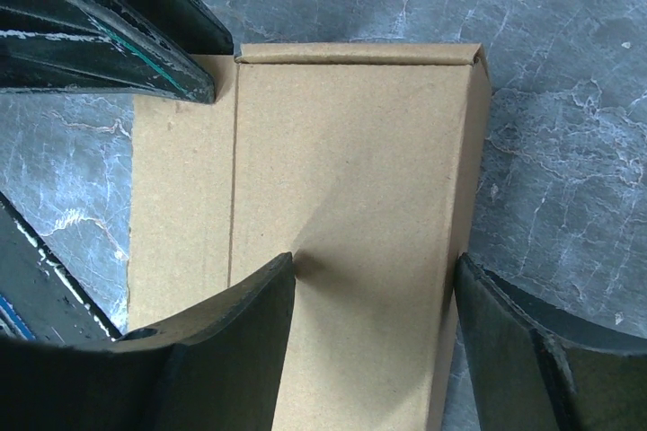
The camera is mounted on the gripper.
Operator: How far must I push the gripper forward so the fingertips line up with the cardboard located at 329,172?
Robot: The cardboard located at 329,172: 1.9 centimetres.
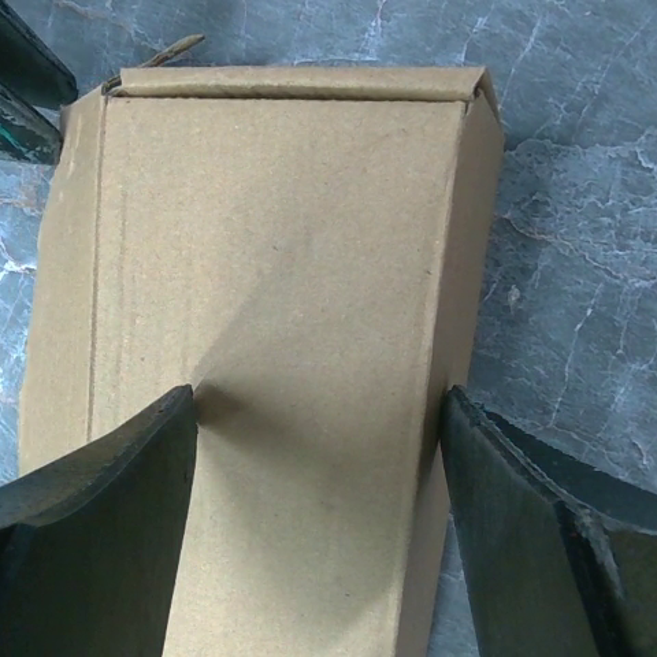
Operator: How far must I push the gripper forward so the fingertips line up with the cardboard located at 270,211?
Robot: The cardboard located at 270,211: 2.7 centimetres.
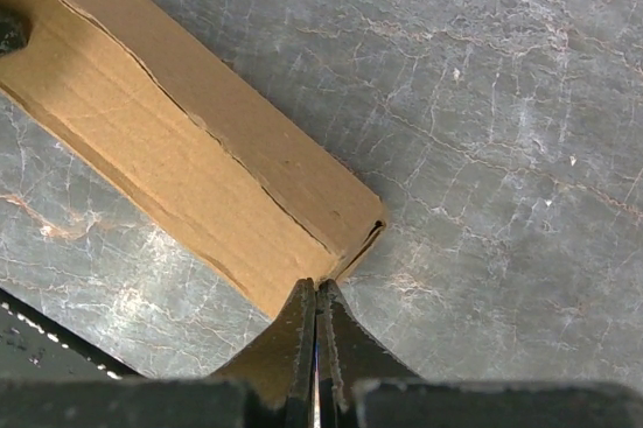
Operator: How far must I push the gripper forward so the fingertips line up with the cardboard located at 116,79?
Robot: The cardboard located at 116,79: 7.0 centimetres.
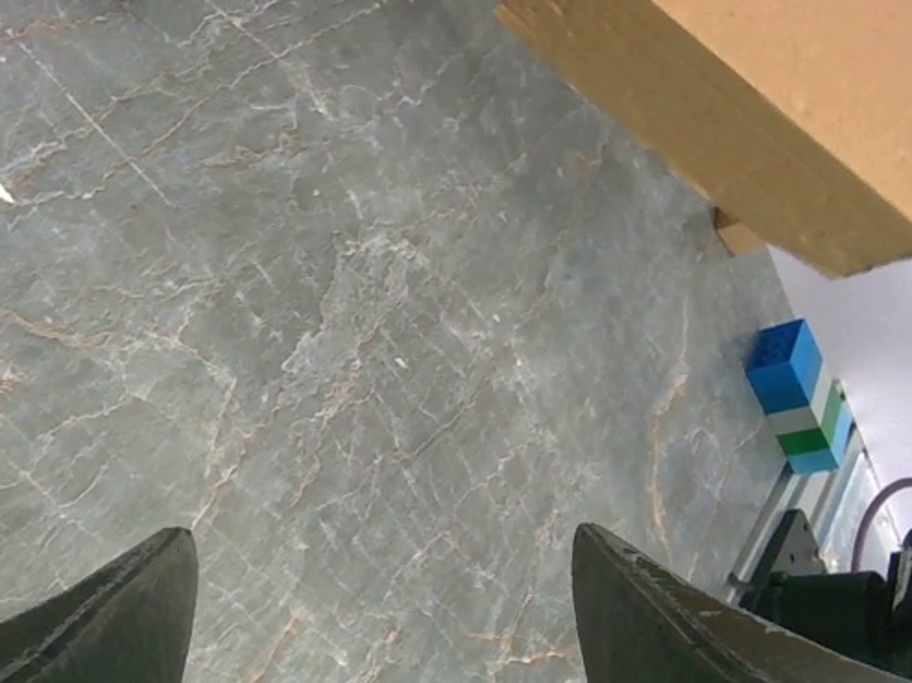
Operator: How far must I push the gripper forward so the fingertips line up with the cardboard located at 778,93?
Robot: The cardboard located at 778,93: 19.2 centimetres.
